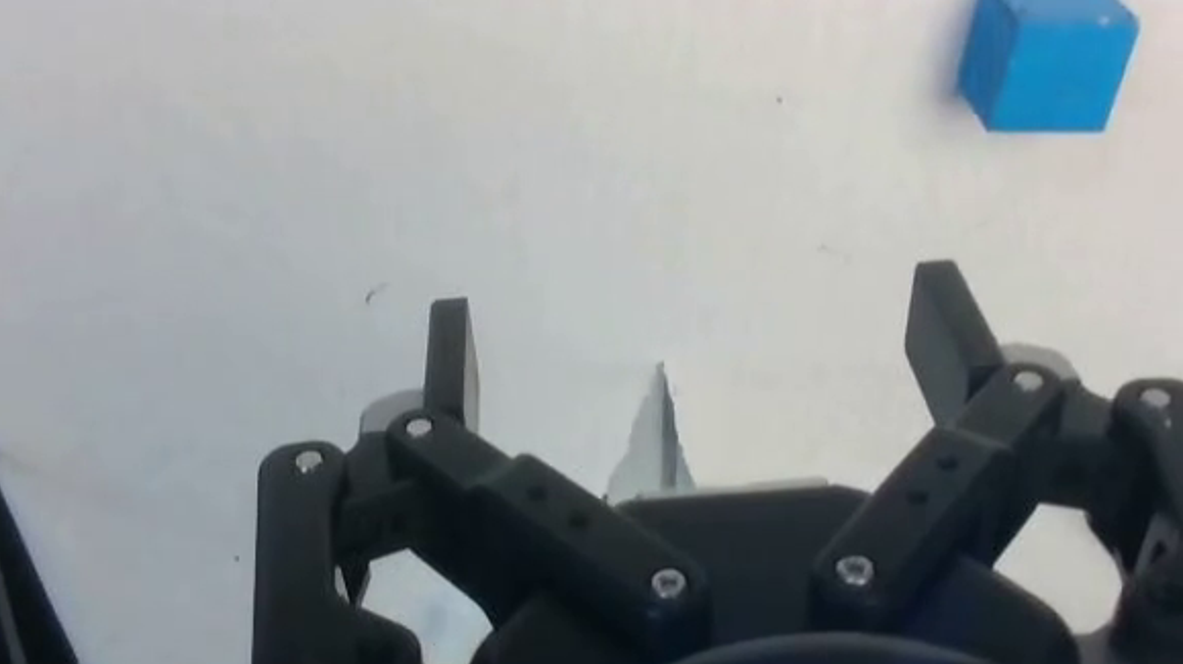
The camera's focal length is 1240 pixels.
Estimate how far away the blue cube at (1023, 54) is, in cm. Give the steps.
Real size ≈ 7.3 cm
Edges: (959, 54), (1132, 54)
Size in the image = 1132 - 959 = 173 px
Depth = focal length * real size / size in the image = 1240 * 7.3 / 173 = 52.3 cm
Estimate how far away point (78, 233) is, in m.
0.604
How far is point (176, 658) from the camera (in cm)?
81.8
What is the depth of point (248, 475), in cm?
71.1
